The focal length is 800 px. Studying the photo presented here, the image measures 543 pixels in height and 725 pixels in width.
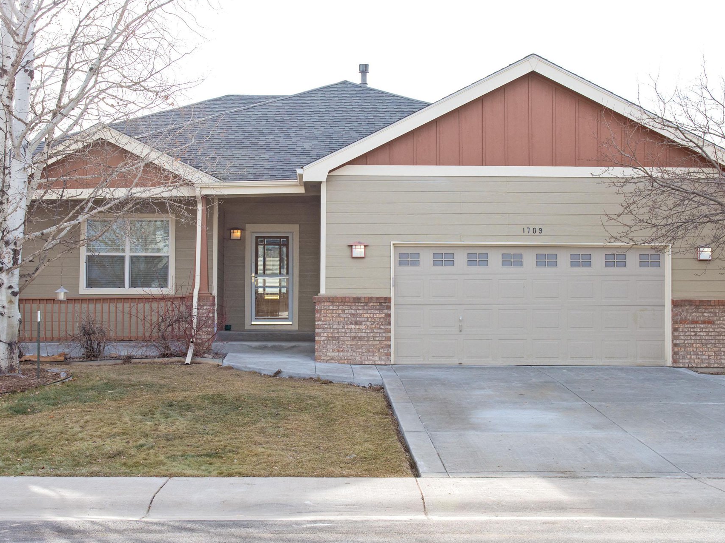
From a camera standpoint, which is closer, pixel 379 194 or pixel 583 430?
pixel 583 430

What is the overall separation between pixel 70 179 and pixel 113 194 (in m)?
0.71

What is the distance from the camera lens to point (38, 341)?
10.2 m

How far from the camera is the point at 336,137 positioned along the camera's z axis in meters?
16.6

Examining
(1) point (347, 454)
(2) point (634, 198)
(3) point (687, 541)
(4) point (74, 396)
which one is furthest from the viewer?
(2) point (634, 198)

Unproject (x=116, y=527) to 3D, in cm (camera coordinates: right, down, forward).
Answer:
(-185, 193, 593)

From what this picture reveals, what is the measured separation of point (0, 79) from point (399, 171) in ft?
21.2

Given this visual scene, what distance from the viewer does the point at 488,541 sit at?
19.0 ft

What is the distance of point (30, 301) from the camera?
47.4 ft

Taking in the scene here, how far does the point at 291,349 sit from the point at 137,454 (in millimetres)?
7050

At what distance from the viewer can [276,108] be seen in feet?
61.2

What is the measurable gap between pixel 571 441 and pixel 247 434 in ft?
11.3

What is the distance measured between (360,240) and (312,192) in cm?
181

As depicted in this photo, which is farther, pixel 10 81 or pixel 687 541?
pixel 10 81

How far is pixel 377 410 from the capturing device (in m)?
10.1

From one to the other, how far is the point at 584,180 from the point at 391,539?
31.0ft

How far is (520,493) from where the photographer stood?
6928 mm

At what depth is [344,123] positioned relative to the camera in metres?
17.5

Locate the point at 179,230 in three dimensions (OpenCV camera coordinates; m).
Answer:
(-3.53, -0.79, 15.18)

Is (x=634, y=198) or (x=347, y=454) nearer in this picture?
(x=347, y=454)

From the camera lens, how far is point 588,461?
8008 millimetres

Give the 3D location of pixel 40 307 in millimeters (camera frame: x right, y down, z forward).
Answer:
(-5925, 670, 14348)

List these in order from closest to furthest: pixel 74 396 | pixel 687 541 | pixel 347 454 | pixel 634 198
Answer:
pixel 687 541 → pixel 347 454 → pixel 74 396 → pixel 634 198
